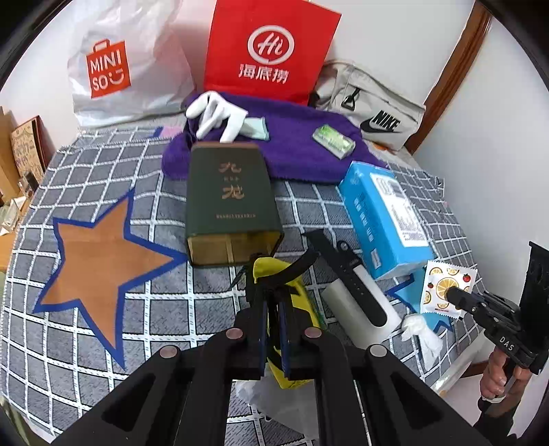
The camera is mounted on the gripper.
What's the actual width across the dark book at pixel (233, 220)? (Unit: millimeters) The dark book at pixel (233, 220): about 75 mm.
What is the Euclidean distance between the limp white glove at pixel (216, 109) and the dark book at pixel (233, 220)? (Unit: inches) Estimated: 8.2 in.
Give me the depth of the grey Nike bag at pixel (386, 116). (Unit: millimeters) It's roughly 397 mm from the lens.
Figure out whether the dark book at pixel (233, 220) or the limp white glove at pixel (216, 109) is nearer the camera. The dark book, it seems.
